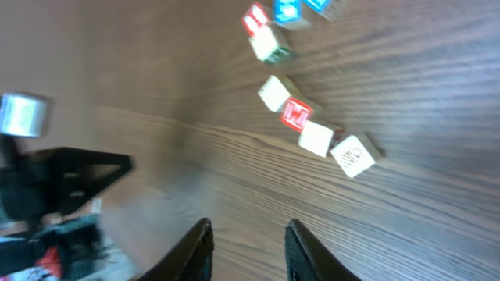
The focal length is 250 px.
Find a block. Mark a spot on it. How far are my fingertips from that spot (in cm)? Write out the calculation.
Where the fingertips would meet: pixel (247, 232), depth ≈ 9.5 cm
Block: pixel (356, 155), depth ≈ 23.1 cm
Forward = object depth − fingertip depth = 23.1 − 9.5 = 13.6 cm
Right of the fingertips ≈ 10.0 cm
Down from the fingertips ≈ -2.0 cm
Straight-line distance = √(forward² + right² + down²) = √(13.6² + 10.0² + (-2.0)²) = 17.0 cm
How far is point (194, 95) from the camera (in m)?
0.437
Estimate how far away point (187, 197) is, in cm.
47.6
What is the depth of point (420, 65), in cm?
21.7
